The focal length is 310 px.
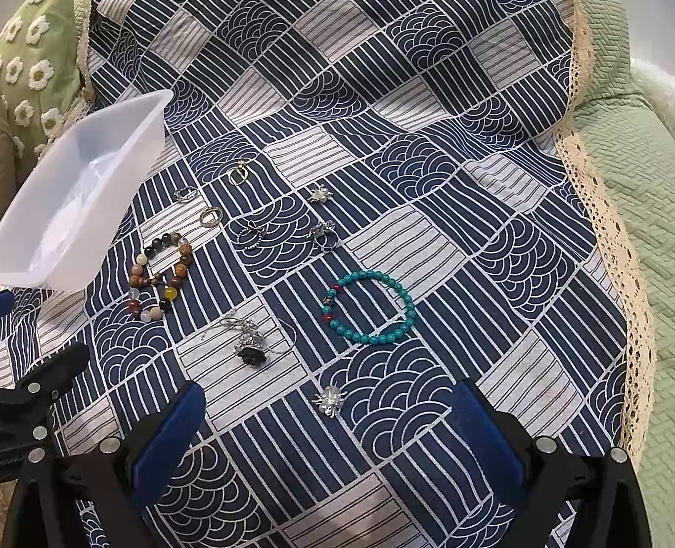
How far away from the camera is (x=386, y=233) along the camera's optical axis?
244 mm

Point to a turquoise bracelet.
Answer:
(367, 339)

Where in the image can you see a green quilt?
(664,262)

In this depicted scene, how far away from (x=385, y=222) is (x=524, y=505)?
22.5 cm

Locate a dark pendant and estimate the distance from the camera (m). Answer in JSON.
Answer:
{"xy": [251, 351], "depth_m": 0.184}

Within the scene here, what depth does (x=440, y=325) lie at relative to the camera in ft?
0.670

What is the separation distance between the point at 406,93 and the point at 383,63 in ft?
0.158

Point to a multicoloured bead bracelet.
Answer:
(179,267)

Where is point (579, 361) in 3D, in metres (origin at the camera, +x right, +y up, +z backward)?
(0.185, -0.062, -0.170)

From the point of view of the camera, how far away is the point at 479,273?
0.222 m

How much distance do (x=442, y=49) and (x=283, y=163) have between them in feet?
0.752

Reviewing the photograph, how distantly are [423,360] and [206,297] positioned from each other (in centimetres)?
16.4

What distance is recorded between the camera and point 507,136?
0.306 metres

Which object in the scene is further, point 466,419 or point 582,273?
point 582,273

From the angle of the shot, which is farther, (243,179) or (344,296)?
(243,179)

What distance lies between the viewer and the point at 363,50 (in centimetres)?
28.7

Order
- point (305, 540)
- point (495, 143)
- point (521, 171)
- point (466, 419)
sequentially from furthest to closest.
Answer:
point (495, 143)
point (521, 171)
point (305, 540)
point (466, 419)

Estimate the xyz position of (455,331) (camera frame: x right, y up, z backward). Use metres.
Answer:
(0.083, -0.040, -0.201)

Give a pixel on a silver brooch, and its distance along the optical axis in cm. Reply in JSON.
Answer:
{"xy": [329, 399], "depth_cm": 17.4}

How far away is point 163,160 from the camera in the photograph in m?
0.312

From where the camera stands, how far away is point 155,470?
60 millimetres

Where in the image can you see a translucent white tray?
[26, 277]

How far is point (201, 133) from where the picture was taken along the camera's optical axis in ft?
1.086
